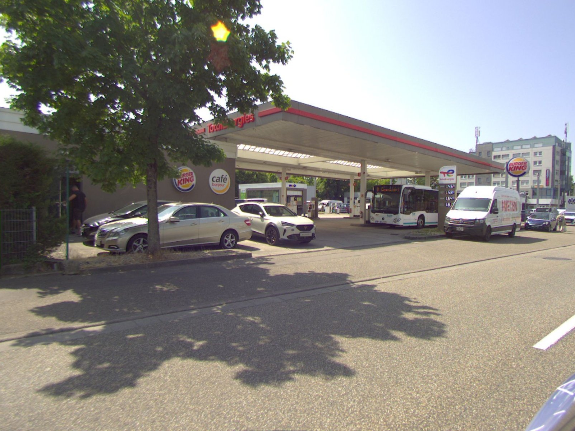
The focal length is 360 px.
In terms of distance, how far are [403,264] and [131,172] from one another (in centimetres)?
752

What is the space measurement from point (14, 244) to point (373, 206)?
21.9m

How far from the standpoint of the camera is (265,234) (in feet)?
44.3

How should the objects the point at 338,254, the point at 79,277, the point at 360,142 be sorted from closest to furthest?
the point at 79,277 < the point at 338,254 < the point at 360,142

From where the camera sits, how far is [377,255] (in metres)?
11.3

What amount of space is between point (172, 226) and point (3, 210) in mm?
3925

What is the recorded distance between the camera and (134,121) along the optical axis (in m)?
7.78

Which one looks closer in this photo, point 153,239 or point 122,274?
point 122,274

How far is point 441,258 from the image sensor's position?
11095mm

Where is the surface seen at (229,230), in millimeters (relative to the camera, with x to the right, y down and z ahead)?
(-1875, 454, 11437)

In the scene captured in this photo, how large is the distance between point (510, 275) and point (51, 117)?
428 inches

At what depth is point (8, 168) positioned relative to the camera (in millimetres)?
6898

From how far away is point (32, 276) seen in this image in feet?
21.2

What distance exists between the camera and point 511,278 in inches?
326

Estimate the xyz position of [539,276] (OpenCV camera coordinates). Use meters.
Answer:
(5.94, 1.37, 8.52)

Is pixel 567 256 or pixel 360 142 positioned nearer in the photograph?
pixel 567 256

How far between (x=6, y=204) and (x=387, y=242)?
1246cm

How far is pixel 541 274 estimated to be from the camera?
881 cm

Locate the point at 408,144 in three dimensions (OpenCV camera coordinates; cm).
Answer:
(732, -414, 2168)

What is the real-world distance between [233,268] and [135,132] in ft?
12.0

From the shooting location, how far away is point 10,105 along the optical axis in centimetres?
780

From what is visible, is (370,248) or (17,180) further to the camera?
(370,248)

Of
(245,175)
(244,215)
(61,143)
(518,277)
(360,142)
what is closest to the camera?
(61,143)
